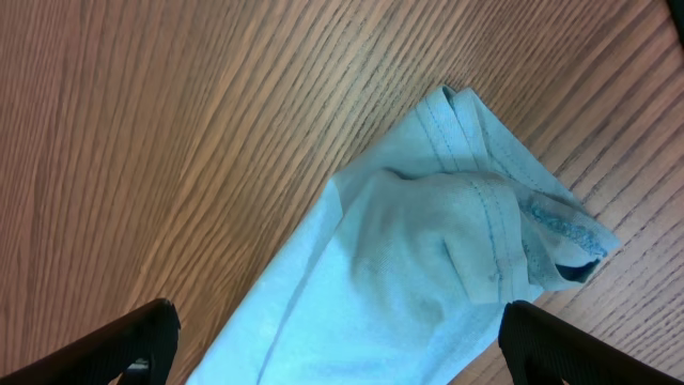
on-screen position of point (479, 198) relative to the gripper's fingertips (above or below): Above
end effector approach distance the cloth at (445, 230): 65 millimeters
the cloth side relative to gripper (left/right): Right
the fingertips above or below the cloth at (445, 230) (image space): Below
